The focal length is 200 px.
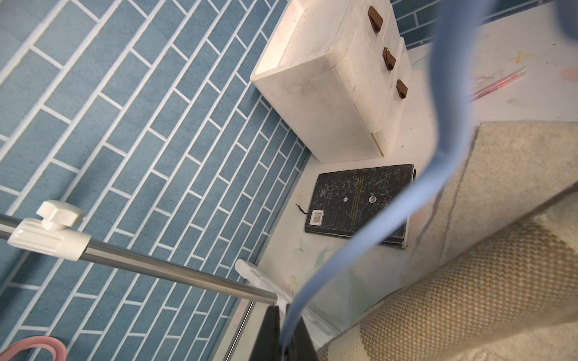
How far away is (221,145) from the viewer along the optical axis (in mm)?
483

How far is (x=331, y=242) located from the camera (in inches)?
17.56

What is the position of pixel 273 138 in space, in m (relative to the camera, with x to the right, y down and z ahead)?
(-0.026, -0.144, 0.571)

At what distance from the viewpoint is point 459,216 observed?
0.315 meters

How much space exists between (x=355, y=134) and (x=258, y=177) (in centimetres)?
27.2

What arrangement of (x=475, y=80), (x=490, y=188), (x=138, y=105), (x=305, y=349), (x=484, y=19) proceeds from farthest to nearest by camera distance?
(x=484, y=19) > (x=475, y=80) > (x=138, y=105) > (x=490, y=188) > (x=305, y=349)

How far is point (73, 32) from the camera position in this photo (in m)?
0.311

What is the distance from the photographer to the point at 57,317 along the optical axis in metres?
0.363

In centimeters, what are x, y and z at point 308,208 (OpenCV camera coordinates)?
(6.9, 3.8, 54.1)

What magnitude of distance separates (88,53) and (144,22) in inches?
4.07

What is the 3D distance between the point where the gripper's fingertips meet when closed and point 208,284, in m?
0.246

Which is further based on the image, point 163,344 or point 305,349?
point 163,344

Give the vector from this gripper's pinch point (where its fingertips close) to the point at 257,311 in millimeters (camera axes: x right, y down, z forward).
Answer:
(-61, 219, 400)

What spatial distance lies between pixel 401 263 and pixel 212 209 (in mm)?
412

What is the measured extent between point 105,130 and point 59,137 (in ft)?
0.195

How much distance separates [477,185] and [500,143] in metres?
0.079

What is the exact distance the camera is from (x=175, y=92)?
40.5 cm

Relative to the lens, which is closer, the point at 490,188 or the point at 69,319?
the point at 490,188

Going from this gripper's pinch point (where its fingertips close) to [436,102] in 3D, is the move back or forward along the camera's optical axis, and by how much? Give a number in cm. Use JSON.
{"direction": "back", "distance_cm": 3.2}

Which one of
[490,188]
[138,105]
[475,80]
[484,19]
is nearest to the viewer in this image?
[490,188]

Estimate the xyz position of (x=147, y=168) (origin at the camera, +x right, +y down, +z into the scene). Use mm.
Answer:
(-266, -47, 401)

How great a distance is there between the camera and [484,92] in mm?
380

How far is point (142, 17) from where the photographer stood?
0.356m

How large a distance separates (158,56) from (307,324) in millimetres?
536

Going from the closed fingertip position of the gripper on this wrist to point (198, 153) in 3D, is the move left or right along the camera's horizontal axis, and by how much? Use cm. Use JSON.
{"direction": "left", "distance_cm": 18.8}

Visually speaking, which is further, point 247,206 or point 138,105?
point 247,206

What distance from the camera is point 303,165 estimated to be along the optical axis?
2.134 feet
